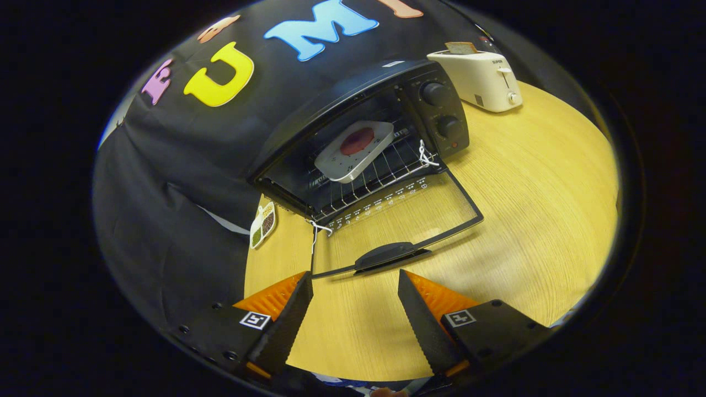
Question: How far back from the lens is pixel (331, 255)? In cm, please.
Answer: Pixel (331, 255) sits about 26.6 cm away.

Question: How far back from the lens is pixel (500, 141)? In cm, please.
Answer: Pixel (500, 141) sits about 20.8 cm away.

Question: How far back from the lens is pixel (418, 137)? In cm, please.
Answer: Pixel (418, 137) sits about 23.1 cm away.

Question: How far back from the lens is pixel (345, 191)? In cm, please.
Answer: Pixel (345, 191) sits about 30.0 cm away.

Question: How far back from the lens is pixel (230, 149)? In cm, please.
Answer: Pixel (230, 149) sits about 58.3 cm away.

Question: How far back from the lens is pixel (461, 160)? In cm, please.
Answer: Pixel (461, 160) sits about 23.9 cm away.

